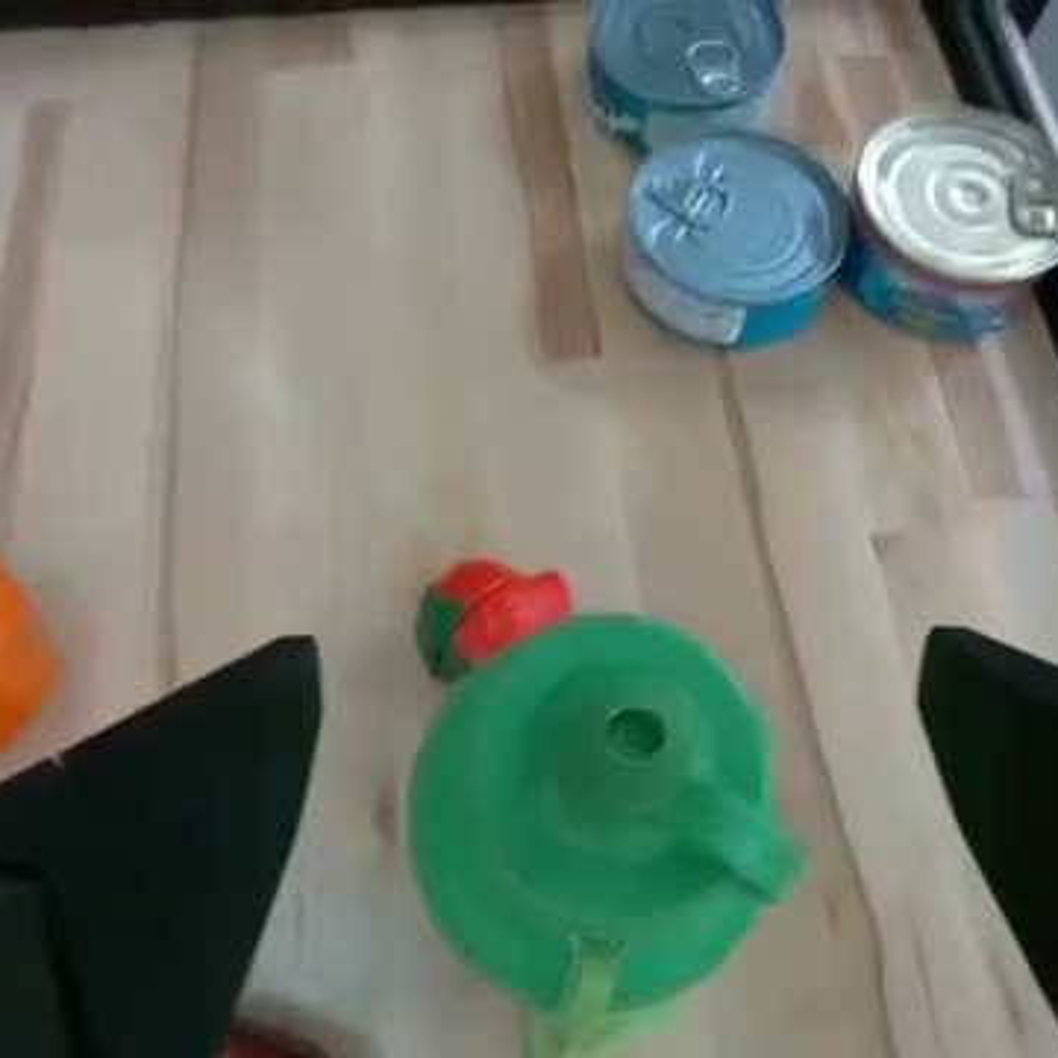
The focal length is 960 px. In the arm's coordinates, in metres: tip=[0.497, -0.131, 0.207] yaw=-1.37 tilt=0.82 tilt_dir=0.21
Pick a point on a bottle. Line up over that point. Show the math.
Bottle: at (598, 777)
Where the gripper would land: (635, 732)
Offset right in the picture ~ -0.005 m
Offset up in the picture ~ -0.005 m
Picture right, in the arm's axes = (cos(yaw), sin(yaw)) = (cos(-1.37), sin(-1.37)) = (0.199, -0.980)
Picture up, in the arm's axes = (-sin(yaw), cos(yaw)) = (0.980, 0.199)
Move = offset right * picture right + offset up * picture up = -0.005 * (0.199, -0.980) + (-0.005) * (0.980, 0.199) = (-0.006, 0.004) m
Goal = tip + move = (0.497, -0.131) + (-0.006, 0.004) = (0.491, -0.127) m
Distance to move = sqrt((-0.006)**2 + 0.004**2) = 0.007 m
Already lined up (within 0.02 m)? 0.007 < 0.02, so yes
